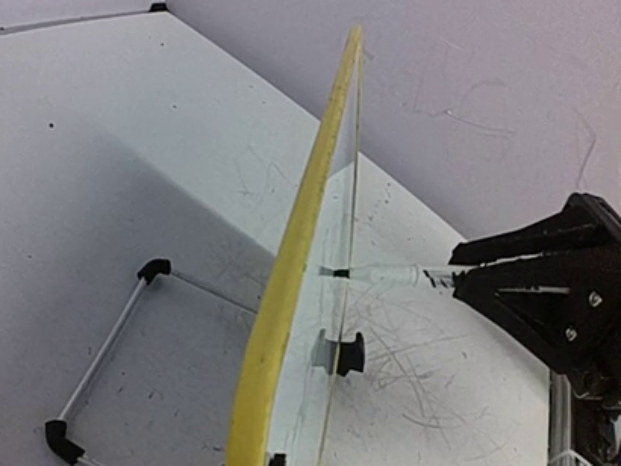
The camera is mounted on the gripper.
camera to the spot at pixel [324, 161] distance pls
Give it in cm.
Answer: 13.6 cm
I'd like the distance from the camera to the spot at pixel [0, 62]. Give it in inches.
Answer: 16.3 in
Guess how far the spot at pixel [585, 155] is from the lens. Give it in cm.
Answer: 59.9 cm
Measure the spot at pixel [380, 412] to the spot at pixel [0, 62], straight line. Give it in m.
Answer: 0.462 m
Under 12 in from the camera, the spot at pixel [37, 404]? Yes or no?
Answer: yes
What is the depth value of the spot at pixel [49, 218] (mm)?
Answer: 326 mm
